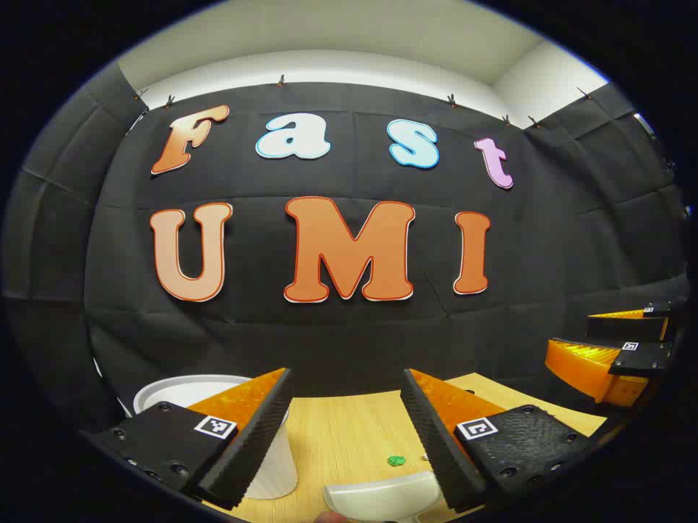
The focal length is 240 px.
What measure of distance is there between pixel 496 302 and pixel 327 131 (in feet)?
2.680

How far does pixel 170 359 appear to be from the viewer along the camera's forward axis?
1.648 feet

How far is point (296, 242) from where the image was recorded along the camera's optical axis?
0.570 m

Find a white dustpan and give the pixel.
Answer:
[383,495]

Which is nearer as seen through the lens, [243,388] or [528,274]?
[243,388]

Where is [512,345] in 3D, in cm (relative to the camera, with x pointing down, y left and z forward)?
(34.4, -59.8, 64.3)

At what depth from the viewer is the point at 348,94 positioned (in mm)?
617

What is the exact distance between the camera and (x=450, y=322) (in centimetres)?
63.2

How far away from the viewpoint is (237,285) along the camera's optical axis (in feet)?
1.803

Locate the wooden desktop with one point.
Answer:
(332, 428)

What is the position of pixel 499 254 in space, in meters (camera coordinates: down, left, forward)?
(-0.028, -0.507, 0.664)

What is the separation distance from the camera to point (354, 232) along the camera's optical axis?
589 mm

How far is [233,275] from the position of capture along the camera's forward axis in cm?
54.9

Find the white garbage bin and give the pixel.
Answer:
[270,472]

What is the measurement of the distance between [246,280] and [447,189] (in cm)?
65.0

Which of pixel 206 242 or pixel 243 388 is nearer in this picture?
pixel 243 388

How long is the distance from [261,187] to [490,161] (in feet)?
2.628

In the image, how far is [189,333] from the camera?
52.1cm

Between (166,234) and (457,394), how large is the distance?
2.417 feet
